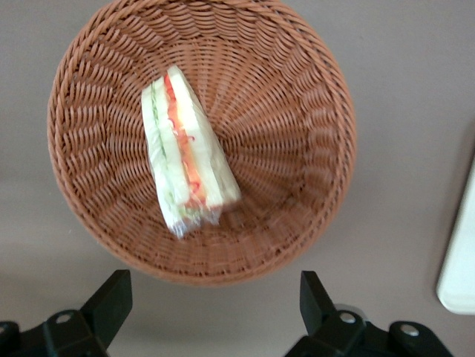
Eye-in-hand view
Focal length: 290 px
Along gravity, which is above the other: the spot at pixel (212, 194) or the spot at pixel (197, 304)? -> The spot at pixel (212, 194).
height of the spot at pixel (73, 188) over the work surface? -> ~51 millimeters.
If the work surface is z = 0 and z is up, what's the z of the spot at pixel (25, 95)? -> ~0 millimeters.
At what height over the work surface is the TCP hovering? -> ~184 millimeters.
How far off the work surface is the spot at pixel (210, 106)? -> ~17 millimeters.
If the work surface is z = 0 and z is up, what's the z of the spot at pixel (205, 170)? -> ~110 millimeters.
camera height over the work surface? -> ~325 millimeters.
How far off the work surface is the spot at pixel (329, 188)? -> ~53 millimeters.
